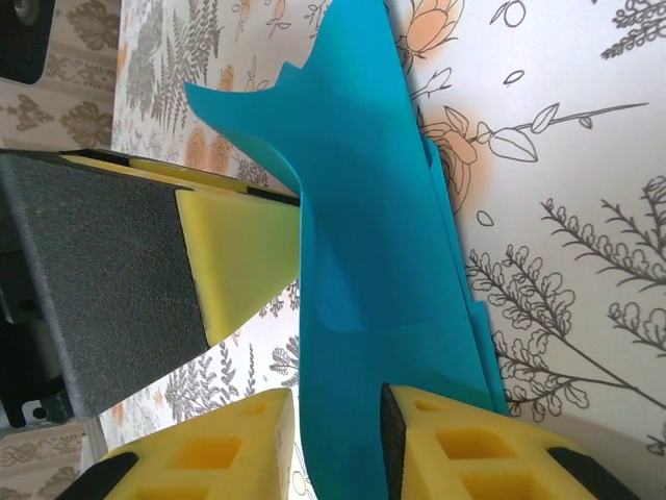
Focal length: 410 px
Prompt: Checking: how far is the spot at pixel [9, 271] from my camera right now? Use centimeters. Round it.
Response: 9 cm.

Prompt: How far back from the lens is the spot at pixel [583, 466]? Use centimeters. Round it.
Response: 6 cm.

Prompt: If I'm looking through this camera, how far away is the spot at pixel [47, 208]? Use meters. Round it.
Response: 0.08 m.

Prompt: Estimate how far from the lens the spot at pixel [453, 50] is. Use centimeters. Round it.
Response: 10 cm.

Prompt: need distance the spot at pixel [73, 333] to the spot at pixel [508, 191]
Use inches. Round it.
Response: 4 in.

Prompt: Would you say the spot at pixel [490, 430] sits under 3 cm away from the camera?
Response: No.

